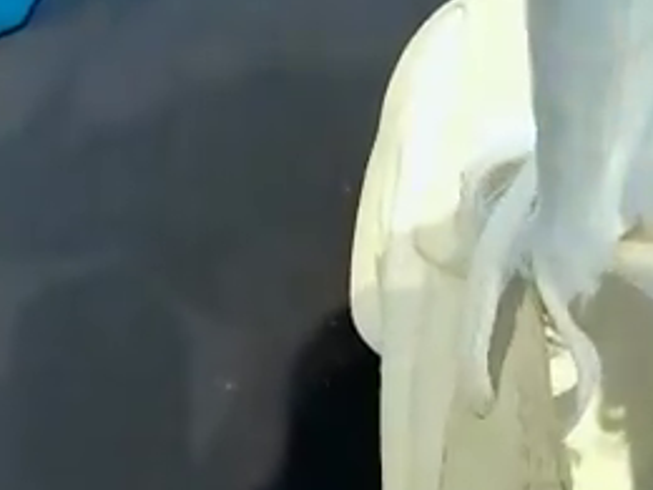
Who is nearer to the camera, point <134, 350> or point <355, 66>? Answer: point <134, 350>
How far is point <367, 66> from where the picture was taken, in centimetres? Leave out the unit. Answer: 20.2
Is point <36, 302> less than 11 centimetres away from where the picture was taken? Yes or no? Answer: no
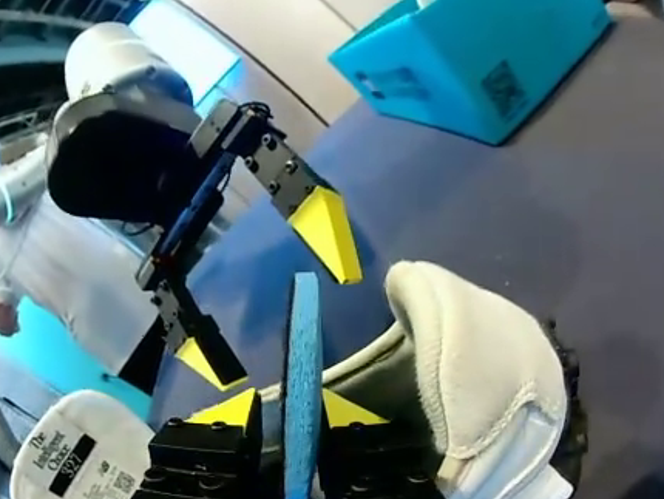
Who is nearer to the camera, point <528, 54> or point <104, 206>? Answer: point <104, 206>
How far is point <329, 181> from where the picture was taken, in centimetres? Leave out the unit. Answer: 52.8
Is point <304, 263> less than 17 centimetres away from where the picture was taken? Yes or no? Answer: no
